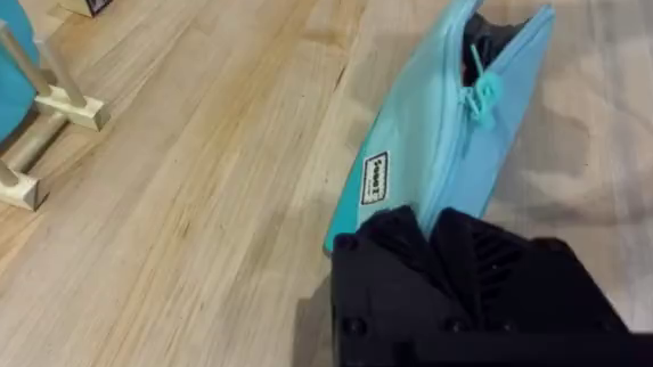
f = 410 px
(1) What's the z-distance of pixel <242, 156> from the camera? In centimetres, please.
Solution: 29.1 cm
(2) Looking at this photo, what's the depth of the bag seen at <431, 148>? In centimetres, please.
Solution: 21.1 cm
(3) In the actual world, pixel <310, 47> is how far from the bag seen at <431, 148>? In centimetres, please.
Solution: 19.0 cm
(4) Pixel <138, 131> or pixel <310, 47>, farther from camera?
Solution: pixel <310, 47>
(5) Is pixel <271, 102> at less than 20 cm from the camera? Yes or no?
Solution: no
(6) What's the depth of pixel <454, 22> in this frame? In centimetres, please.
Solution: 23.0 cm
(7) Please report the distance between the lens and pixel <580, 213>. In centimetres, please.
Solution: 30.2 cm
